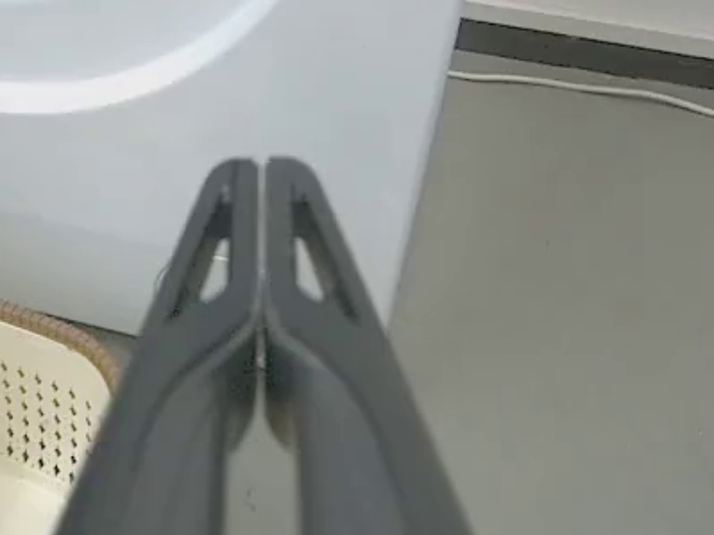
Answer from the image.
[request] How far from the camera would you say the spot at (x=509, y=416) is, in centimetres?
[reply] 73.0 cm
[request] Range to the spot at (x=408, y=47), in centimetres?
[reply] 45.9 cm
[request] When you look at this picture and think about how far things are from the camera, which would you say is nearer, the spot at (x=616, y=237) or the spot at (x=433, y=99)?
[reply] The spot at (x=433, y=99)
[request] how much behind the spot at (x=505, y=247) is the spot at (x=534, y=111)
In centimetres, please.
[reply] 15.8 cm
[request] In this picture, how far from the camera is the spot at (x=659, y=297), in centimetres?
[reply] 83.3 cm
[request] Tell me how far it is between the spot at (x=659, y=297) and the spot at (x=616, y=237). In centimetres, please.
[reply] 7.8 cm
[request] Tell me how far it is between the spot at (x=408, y=47) and the spot at (x=505, y=247). In centimetres, please.
[reply] 42.2 cm
